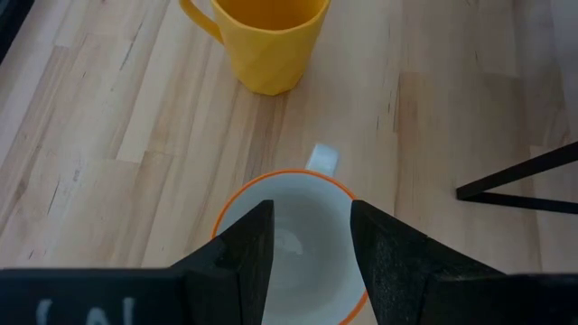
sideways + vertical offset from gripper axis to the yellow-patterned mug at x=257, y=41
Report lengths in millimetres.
34 millimeters left / 67 millimeters up
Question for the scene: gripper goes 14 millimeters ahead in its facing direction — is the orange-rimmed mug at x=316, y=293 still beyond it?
yes
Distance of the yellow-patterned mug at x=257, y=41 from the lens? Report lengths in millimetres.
205 millimeters
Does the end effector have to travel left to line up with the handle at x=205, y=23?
yes
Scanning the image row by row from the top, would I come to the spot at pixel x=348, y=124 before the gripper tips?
yes
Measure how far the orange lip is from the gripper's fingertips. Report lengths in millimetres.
53 millimeters
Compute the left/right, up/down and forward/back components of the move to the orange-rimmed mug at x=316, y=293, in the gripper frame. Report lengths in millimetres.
3 millimeters right / 60 millimeters down / 25 millimeters forward
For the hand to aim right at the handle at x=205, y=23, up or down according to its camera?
up
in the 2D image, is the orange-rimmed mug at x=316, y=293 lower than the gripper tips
yes
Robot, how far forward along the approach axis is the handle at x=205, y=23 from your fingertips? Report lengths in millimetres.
165 millimeters
